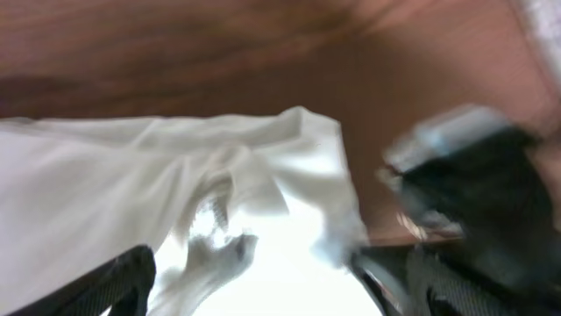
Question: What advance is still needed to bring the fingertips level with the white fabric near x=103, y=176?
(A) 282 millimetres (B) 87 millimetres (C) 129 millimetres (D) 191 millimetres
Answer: B

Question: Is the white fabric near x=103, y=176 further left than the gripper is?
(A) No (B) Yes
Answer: B

